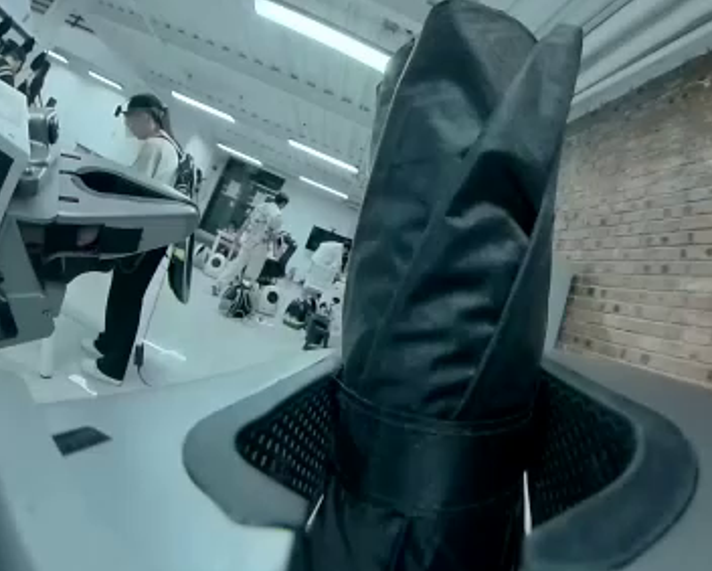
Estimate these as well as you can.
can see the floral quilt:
0.
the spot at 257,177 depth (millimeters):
5022
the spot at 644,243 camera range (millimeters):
867
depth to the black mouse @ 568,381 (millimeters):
Not in the image.
